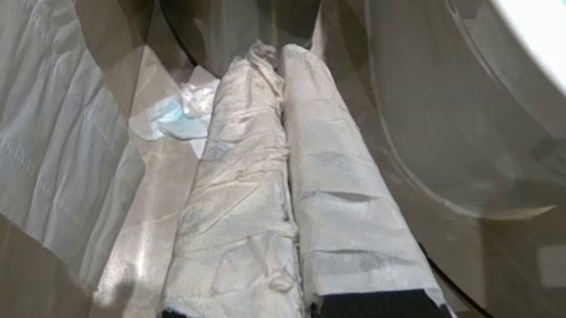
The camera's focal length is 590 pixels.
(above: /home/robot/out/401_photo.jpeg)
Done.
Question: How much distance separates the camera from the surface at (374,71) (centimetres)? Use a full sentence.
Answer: Along the camera's viewing axis, the surface at (374,71) is 87 centimeters out.

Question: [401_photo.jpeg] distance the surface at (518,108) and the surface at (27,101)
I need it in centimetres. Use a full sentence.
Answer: The surface at (27,101) lies at a distance from the surface at (518,108) of about 34 centimeters.

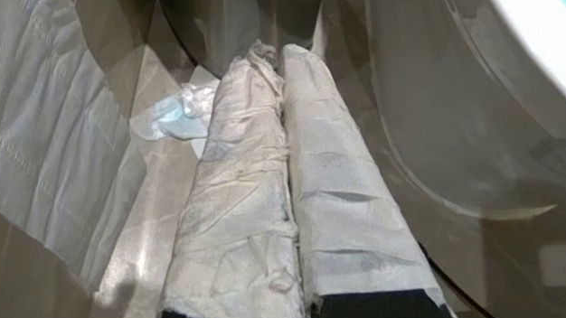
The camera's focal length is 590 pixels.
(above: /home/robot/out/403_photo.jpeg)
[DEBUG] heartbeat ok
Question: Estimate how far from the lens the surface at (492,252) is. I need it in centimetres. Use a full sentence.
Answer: The scene depth at the surface at (492,252) is 77 centimeters.

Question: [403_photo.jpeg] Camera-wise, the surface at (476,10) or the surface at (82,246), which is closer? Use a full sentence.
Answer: Between the surface at (476,10) and the surface at (82,246), the one that comes first in depth is the surface at (82,246).

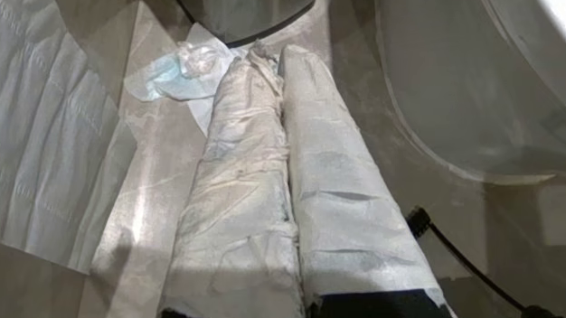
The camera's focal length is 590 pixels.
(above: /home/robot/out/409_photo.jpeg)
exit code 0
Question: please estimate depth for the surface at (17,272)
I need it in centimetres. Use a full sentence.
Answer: The camera sees the surface at (17,272) at a depth of 50 centimeters.

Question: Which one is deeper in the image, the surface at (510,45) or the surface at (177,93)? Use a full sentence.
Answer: Looking at the surface at (177,93) and the surface at (510,45), the one further back is the surface at (177,93).

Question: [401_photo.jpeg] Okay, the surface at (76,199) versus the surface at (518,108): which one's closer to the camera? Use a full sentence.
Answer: Of the surface at (76,199) and the surface at (518,108), nearest the camera position is the surface at (76,199).

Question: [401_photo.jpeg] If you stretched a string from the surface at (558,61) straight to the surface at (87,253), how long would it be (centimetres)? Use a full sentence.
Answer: Measured point to point, the surface at (558,61) and the surface at (87,253) are 33 centimeters apart.

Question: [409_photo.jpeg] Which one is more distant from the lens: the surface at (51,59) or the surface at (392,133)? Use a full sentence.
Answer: For the surface at (51,59) versus the surface at (392,133), the deeper object is the surface at (392,133).

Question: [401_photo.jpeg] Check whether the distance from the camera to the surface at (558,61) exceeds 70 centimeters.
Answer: Nope

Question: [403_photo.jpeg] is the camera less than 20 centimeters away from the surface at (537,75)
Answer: Nope

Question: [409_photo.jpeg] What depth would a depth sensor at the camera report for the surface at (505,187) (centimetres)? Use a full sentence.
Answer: The surface at (505,187) has a depth from the camera of 76 centimeters.

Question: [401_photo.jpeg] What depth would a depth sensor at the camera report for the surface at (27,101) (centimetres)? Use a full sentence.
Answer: From where the picture was taken, the surface at (27,101) is about 25 centimeters away.

